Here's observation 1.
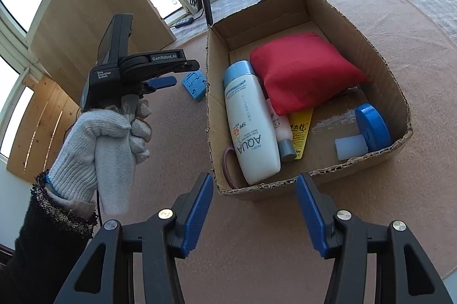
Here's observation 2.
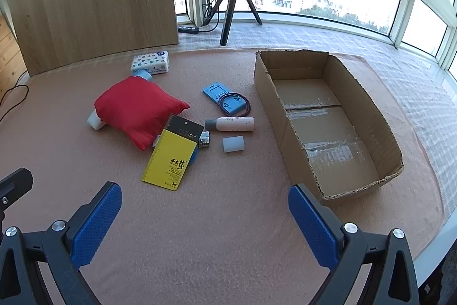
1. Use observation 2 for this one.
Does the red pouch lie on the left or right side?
left
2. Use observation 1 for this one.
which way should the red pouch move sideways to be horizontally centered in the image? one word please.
left
